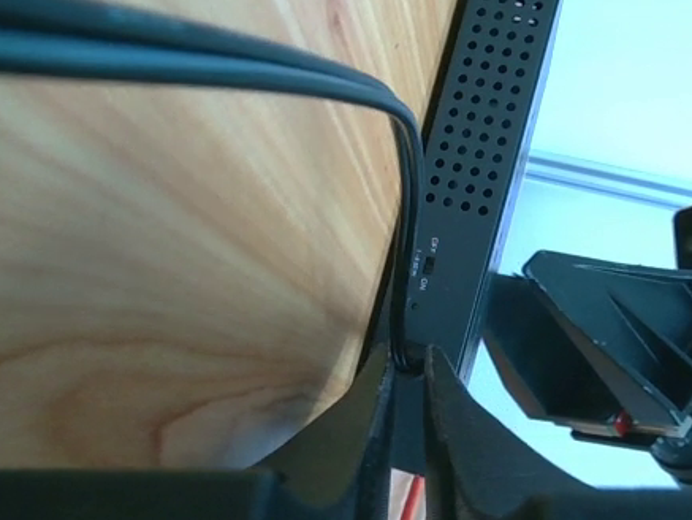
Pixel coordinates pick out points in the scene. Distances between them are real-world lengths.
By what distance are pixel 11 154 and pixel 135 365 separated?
30mm

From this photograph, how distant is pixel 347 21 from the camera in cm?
10.6

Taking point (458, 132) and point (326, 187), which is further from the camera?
point (458, 132)

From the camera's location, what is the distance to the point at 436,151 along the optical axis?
0.171m

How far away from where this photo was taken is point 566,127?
0.732 meters

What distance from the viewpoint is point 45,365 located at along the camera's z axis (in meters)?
0.059

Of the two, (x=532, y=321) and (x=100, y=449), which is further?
(x=532, y=321)

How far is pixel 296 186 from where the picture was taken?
0.337ft

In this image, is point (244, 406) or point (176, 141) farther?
point (244, 406)

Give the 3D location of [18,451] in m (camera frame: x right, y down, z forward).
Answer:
(-0.029, 0.017, 0.058)

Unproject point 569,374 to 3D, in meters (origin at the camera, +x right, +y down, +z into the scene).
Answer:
(0.106, 0.054, 0.282)

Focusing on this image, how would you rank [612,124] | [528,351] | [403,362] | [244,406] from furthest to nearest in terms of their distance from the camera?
[612,124]
[528,351]
[403,362]
[244,406]

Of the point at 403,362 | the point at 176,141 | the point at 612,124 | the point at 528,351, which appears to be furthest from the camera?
the point at 612,124

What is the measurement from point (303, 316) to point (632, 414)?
16.4 centimetres

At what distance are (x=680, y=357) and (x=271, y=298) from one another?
182 millimetres

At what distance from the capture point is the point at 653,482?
0.658 meters

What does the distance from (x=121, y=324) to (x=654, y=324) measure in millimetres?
219

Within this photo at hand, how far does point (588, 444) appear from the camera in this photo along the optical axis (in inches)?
26.89

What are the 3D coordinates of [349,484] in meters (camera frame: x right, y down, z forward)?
(0.000, 0.026, 0.071)

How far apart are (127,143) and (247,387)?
0.173ft

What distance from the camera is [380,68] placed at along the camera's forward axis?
0.129 meters

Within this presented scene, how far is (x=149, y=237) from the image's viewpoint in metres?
0.069

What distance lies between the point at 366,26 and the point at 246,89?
45mm
